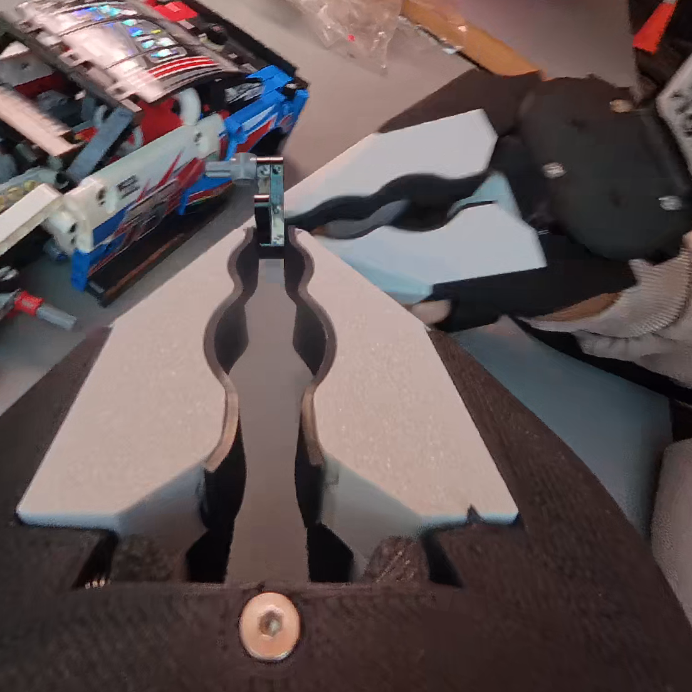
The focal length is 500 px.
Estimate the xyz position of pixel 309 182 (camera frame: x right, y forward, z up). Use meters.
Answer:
(-0.014, 0.167, 0.057)

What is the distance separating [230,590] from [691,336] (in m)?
0.308

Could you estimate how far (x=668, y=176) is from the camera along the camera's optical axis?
0.190 m

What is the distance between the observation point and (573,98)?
0.621ft

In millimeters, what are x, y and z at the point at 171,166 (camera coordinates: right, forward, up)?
(-78, 204, 79)

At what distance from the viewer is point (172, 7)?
267 mm

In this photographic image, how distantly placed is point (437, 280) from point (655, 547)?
0.185m

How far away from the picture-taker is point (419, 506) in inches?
2.78

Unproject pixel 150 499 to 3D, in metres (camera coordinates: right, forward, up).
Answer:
(-0.026, 0.066, -0.020)

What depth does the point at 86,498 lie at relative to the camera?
6.5 centimetres

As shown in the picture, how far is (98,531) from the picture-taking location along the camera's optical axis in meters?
0.062

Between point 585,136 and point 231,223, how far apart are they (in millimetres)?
166

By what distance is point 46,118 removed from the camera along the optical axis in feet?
0.564

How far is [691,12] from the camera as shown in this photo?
4789 mm

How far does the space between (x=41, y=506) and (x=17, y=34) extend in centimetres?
19.7

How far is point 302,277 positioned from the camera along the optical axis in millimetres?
116
